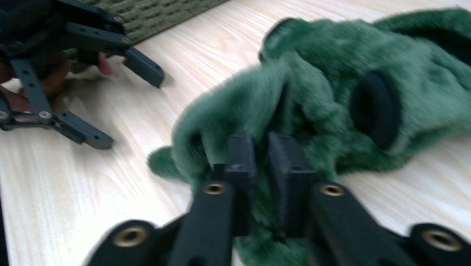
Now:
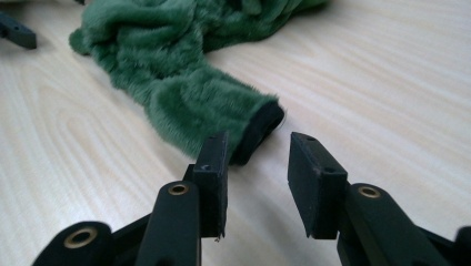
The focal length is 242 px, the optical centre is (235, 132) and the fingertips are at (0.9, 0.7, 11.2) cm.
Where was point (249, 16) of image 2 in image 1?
[377, 145]
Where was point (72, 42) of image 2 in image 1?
[153, 166]
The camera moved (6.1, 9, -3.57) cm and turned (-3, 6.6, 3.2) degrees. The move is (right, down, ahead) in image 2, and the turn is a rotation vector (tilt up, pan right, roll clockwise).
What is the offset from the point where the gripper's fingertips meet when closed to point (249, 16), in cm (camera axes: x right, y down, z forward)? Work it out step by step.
In image 1: (377, 145)
Lens distortion: small
With the camera's turn undone = (377, 145) rotated by (3, -6.6, -3.2) degrees = (342, 125)
Parallax in y = 125 - 16 = 109 px
Pixels from centre = 125 - 132 = -7 px
Depth = (focal length * move down - pixels from centre * move ahead) / parallax = (242 * 9 - (-7) * (-3.57)) / 109 = (2178 - 24.99) / 109 = 2153.01 / 109 = 19.8 cm
Right of the camera = (x - centre x) * depth / focal length = (249 - 235) * 19.8 / 242 = 1.1 cm
Down from the camera = (y - centre y) * depth / focal length = (16 - 132) * 19.8 / 242 = -9.5 cm
Offset = (right, down, depth) - fingertips = (1.1, -9.5, 19.8) - (0.9, 0.7, 11.2) = (0.2, -10.2, 8.6) cm
Is that point where the fingertips would close? no
